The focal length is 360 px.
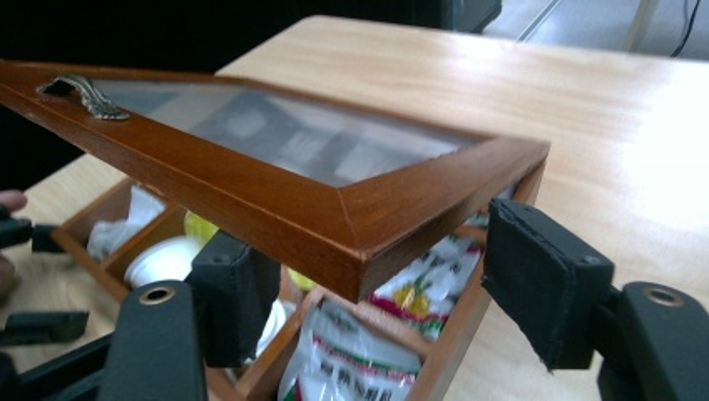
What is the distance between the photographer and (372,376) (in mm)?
159

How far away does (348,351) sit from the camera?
16.7 centimetres

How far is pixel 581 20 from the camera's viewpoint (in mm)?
1833

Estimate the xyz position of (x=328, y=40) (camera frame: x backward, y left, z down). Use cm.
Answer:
(-50.6, 3.5, -22.3)

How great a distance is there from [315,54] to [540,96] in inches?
11.33

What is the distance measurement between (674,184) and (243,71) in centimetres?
46.9

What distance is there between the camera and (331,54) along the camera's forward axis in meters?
0.477

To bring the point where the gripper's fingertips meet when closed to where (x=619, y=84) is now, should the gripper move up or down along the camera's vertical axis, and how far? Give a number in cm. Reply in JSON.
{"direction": "up", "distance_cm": 11.2}

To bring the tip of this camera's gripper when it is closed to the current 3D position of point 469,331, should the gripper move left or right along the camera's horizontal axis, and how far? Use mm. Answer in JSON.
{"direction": "right", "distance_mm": 45}

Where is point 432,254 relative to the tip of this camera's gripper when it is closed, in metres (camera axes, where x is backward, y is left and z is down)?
(-0.080, -0.033, 0.022)

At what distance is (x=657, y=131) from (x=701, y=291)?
0.142m

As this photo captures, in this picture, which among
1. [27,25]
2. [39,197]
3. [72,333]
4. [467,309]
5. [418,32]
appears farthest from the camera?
[27,25]

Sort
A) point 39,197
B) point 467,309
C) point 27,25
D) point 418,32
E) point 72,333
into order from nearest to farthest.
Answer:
1. point 467,309
2. point 72,333
3. point 39,197
4. point 418,32
5. point 27,25

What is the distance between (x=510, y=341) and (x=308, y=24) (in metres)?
0.531

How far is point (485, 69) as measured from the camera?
1.263 feet

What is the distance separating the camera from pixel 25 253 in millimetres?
315

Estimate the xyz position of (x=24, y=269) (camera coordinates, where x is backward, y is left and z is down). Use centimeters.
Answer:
(-30.1, 27.5, 5.8)

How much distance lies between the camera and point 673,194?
24.0 centimetres

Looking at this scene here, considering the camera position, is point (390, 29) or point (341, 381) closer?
point (341, 381)

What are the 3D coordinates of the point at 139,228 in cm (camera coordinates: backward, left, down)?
(-26.2, 15.5, 2.0)

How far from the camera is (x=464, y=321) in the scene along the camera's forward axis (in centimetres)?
15.4

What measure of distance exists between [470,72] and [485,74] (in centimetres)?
1.6

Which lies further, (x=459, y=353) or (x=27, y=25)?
(x=27, y=25)

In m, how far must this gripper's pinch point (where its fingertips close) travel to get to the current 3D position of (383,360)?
0.082

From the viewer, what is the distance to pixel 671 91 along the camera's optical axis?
12.20 inches

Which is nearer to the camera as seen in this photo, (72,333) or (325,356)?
(325,356)

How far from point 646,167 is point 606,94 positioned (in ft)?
0.316
